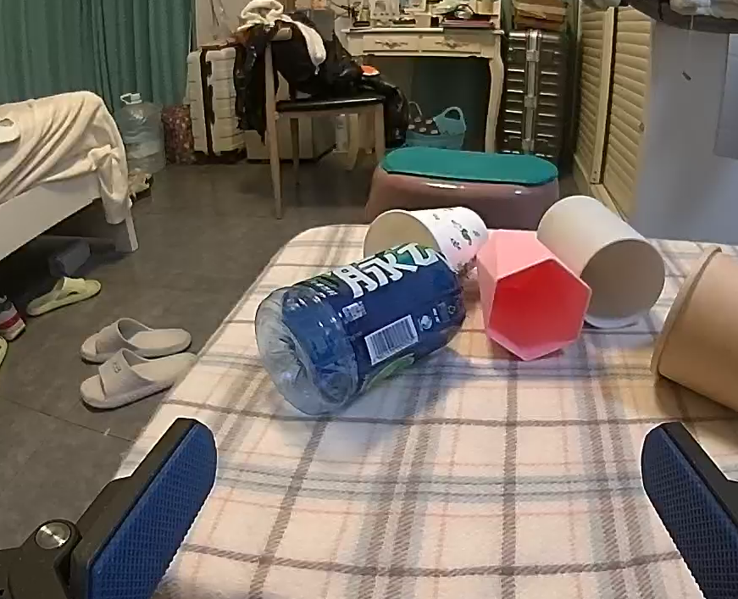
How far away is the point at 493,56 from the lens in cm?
210.3

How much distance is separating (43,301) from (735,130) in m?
2.119

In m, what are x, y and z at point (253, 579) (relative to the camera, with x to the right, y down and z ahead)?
(-0.051, 0.117, 0.193)

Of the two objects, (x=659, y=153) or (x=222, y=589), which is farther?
(x=659, y=153)

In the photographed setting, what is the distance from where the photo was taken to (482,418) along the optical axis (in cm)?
27.4

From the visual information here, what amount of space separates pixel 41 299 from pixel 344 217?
1138 mm

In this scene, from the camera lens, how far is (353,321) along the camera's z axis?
0.261 m

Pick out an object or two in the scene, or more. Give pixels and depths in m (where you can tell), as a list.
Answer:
- wardrobe [701, 79]: 1.001 m
- blue-labelled plastic bottle [352, 329]: 0.260 m
- plaid-covered table [447, 502]: 0.226 m
- patterned paper cup [424, 235]
- white cup [604, 257]: 0.316 m
- teal cushion [469, 164]: 0.881 m

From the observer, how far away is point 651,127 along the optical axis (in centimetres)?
109.9

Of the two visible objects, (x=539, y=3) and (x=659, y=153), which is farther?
(x=539, y=3)

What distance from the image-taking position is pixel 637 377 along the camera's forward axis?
291mm

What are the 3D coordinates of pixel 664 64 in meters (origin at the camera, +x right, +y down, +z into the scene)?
(0.698, -0.564, 1.011)

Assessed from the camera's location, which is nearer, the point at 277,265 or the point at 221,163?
the point at 277,265

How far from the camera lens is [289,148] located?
2.403 meters

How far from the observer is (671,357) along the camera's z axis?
0.829 feet

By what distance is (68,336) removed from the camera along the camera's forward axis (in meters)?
1.288

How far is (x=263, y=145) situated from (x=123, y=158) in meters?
1.210

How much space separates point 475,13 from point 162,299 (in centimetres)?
193.1
